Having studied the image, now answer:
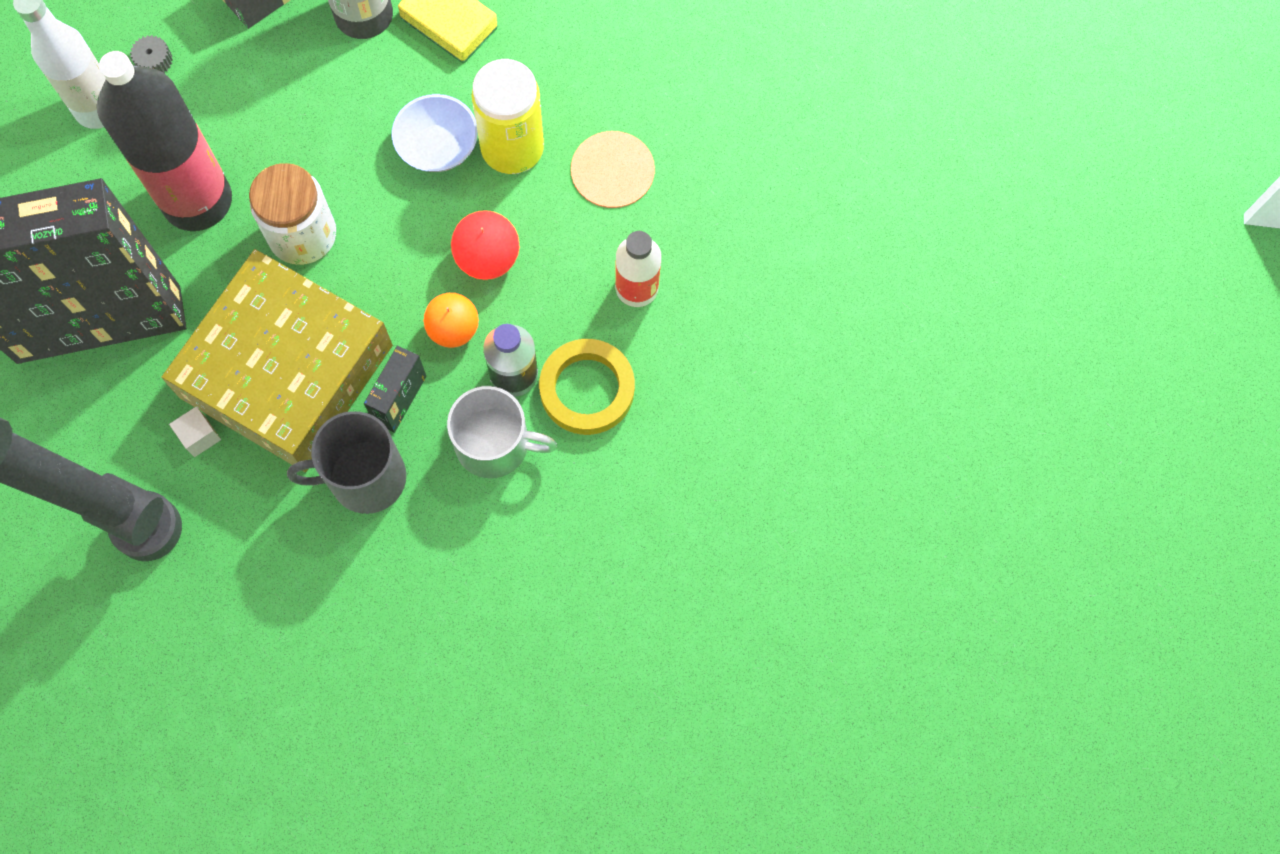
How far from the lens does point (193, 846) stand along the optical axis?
5.161 ft

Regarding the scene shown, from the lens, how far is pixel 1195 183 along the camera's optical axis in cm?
183.0

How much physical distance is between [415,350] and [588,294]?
0.716ft

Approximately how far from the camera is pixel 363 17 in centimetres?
182.1

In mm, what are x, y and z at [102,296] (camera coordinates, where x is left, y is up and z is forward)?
(593, 144, 1613)

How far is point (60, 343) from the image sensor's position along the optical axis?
1.702m

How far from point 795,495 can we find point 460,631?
41.5cm

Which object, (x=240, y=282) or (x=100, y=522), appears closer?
(x=100, y=522)

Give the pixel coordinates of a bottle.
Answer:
(64,61)

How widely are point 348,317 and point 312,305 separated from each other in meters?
0.044

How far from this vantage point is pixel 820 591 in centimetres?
166.9

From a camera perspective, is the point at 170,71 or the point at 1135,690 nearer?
the point at 1135,690

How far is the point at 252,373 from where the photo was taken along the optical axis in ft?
5.415

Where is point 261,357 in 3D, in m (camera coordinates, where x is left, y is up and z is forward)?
(0.429, 0.079, 1.656)

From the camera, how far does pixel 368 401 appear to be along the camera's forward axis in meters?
1.647

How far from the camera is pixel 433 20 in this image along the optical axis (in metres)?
1.842

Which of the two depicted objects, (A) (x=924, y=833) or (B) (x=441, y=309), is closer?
(A) (x=924, y=833)

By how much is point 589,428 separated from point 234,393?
0.402 m

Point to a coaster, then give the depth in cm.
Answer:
[612, 169], 181.5 cm
